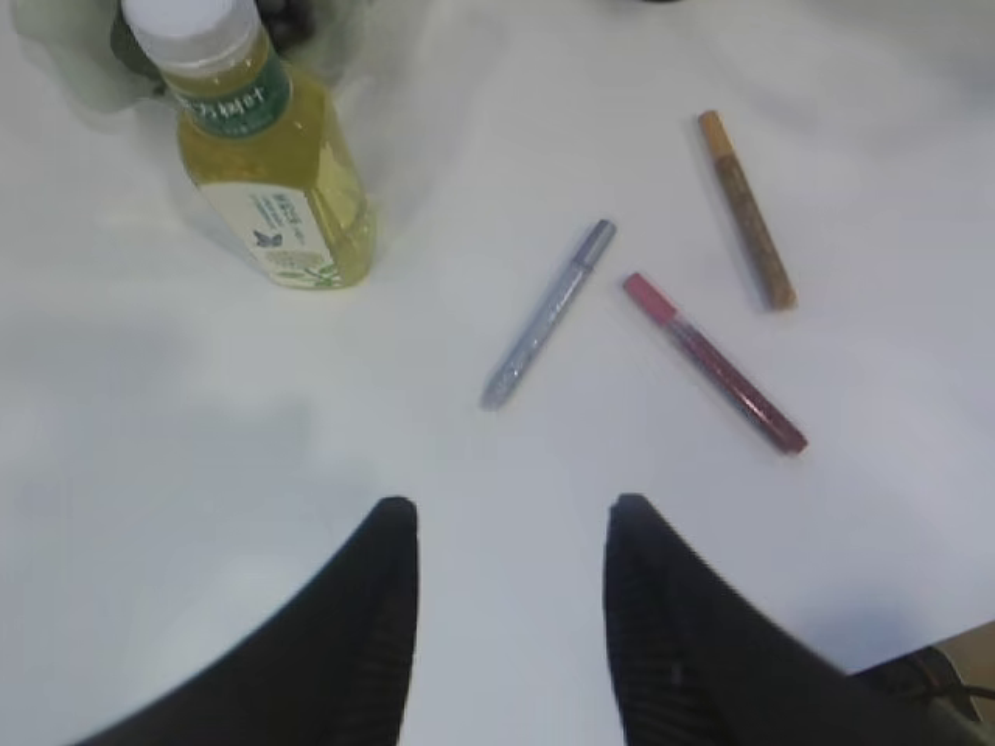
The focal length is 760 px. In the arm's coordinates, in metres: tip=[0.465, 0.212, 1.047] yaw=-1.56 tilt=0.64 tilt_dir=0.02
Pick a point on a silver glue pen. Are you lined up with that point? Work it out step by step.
Silver glue pen: pixel (499, 389)
Where the gripper would land if lowered straight down: (505, 560)
Error right in the picture ~ -0.003 m
Error up in the picture ~ 0.088 m
Picture right, in the arm's axes = (cos(yaw), sin(yaw)) = (cos(-1.56), sin(-1.56)) = (0.011, -1.000)
Picture up, in the arm's axes = (-sin(yaw), cos(yaw)) = (1.000, 0.011)
Move = error right * picture right + error up * picture up = -0.003 * (0.011, -1.000) + 0.088 * (1.000, 0.011) = (0.088, 0.004) m
New position = tip + move = (0.465, 0.212) + (0.088, 0.004) = (0.553, 0.216) m
Length of the move = sqrt(0.088**2 + 0.004**2) = 0.088 m
Lined up (within 0.02 m)? 0.088 >= 0.02, so no
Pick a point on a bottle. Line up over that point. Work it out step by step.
Bottle: pixel (265, 151)
Where the gripper would land if lowered straight down: (505, 560)
Error right in the picture ~ -0.097 m
Error up in the picture ~ 0.155 m
Picture right, in the arm's axes = (cos(yaw), sin(yaw)) = (cos(-1.56), sin(-1.56)) = (0.011, -1.000)
Picture up, in the arm's axes = (-sin(yaw), cos(yaw)) = (1.000, 0.011)
Move = error right * picture right + error up * picture up = -0.097 * (0.011, -1.000) + 0.155 * (1.000, 0.011) = (0.154, 0.099) m
New position = tip + move = (0.465, 0.212) + (0.154, 0.099) = (0.619, 0.311) m
Length of the move = sqrt(0.154**2 + 0.099**2) = 0.183 m
Lined up to begin with (within 0.02 m)? 0.183 >= 0.02, so no
